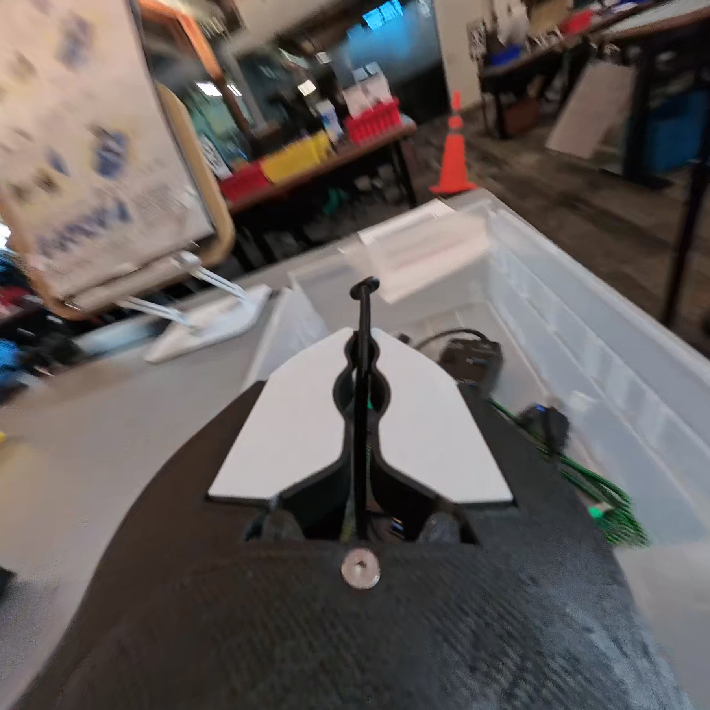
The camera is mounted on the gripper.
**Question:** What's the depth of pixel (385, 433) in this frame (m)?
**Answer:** The camera is separated from pixel (385, 433) by 0.080 m.

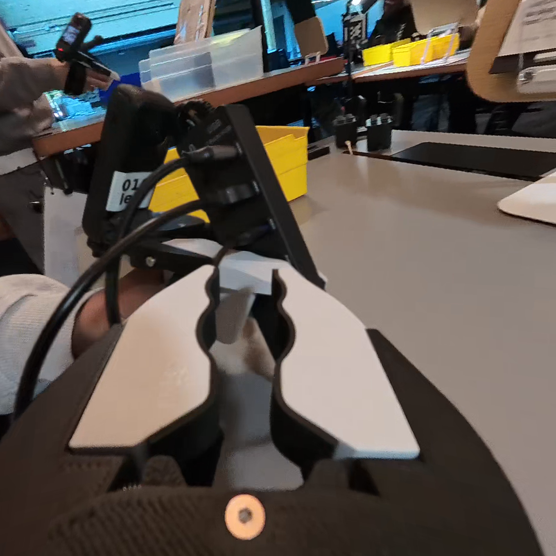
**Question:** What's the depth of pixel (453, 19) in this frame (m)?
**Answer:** The camera is separated from pixel (453, 19) by 1.759 m.

